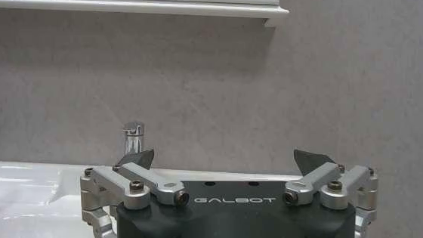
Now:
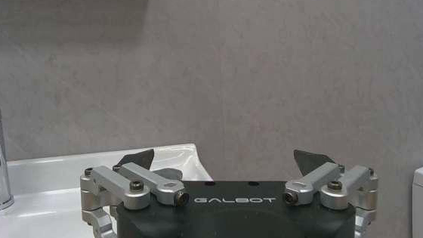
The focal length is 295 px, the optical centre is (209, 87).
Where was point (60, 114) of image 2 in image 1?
[185, 132]
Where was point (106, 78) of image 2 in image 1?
[228, 103]
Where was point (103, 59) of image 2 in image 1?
[227, 86]
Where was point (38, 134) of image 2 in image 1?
[166, 148]
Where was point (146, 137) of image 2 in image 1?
[258, 163]
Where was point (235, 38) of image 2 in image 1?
[356, 74]
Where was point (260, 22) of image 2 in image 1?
[386, 59]
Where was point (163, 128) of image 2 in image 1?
[276, 157]
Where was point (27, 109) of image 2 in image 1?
[160, 124]
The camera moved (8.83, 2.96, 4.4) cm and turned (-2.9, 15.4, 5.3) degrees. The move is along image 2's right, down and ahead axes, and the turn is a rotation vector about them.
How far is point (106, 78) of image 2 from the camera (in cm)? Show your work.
In image 1: (228, 103)
Lens distortion: small
Corrected for the turn = (228, 103) rotated by (2.9, -15.4, -5.3) degrees = (149, 90)
Parallax in x = 149 - 106 = 43 px
Pixels from centre = 149 - 209 = -60 px
Depth = (focal length · move right - pixels from centre · move ahead) / parallax = (295 · 8.83 - (-60) · 4.4) / 43 = (2604.85 - (-264)) / 43 = 2868.85 / 43 = 66.7 cm
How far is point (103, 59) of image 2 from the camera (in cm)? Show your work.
In image 1: (227, 86)
Lens distortion: small
Corrected for the turn = (227, 86) rotated by (2.9, -15.4, -5.3) degrees = (146, 73)
Parallax in x = 146 - 103 = 43 px
Pixels from centre = 146 - 209 = -63 px
Depth = (focal length · move right - pixels from centre · move ahead) / parallax = (295 · 8.83 - (-63) · 4.4) / 43 = (2604.85 - (-277.2)) / 43 = 2882.05 / 43 = 67.0 cm
